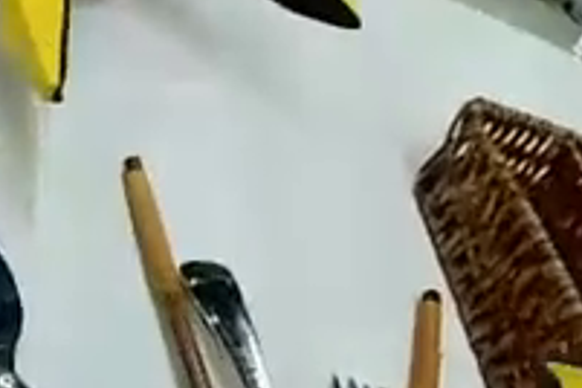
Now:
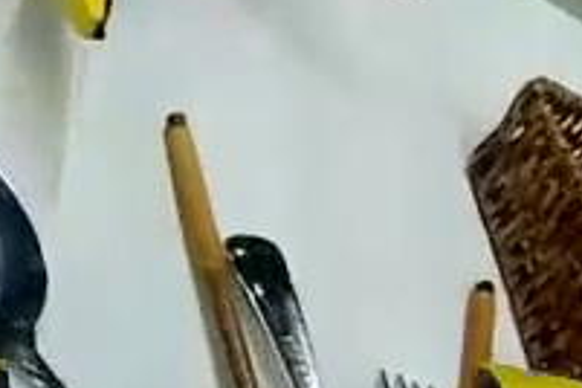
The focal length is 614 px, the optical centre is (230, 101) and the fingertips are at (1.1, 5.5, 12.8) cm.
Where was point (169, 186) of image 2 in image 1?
[128, 222]
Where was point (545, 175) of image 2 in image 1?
[485, 188]
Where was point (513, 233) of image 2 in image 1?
[459, 243]
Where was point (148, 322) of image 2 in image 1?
[113, 343]
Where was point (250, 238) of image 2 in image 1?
[204, 264]
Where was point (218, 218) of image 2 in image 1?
[173, 249]
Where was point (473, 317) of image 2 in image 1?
[422, 323]
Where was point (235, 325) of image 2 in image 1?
[192, 341]
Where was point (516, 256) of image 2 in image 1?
[462, 265]
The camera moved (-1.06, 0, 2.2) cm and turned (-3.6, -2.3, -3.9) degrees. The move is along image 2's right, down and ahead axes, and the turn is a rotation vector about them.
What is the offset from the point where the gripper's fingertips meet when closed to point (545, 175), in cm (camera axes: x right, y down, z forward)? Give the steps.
Same point in image 1: (485, 188)
Lens distortion: too large to triangulate
Depth by eye ≈ 22.3 cm
Right of the camera ≈ 12.7 cm
Down from the camera ≈ 3.0 cm
Offset = (right, down, depth) - fingertips = (12.7, 3.0, 22.3) - (1.1, 5.5, 12.8) = (11.6, -2.5, 9.5) cm
If I closed now, would that point be between the fingertips? no
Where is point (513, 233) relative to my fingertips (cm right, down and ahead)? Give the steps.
Same point in image 1: (459, 243)
Lens distortion: too large to triangulate
Depth by eye ≈ 22.9 cm
Right of the camera ≈ 11.7 cm
Down from the camera ≈ 5.4 cm
Offset = (right, down, depth) - fingertips = (11.7, 5.4, 22.9) - (1.1, 5.5, 12.8) = (10.6, -0.1, 10.1) cm
If I closed now, would that point be between the fingertips? no
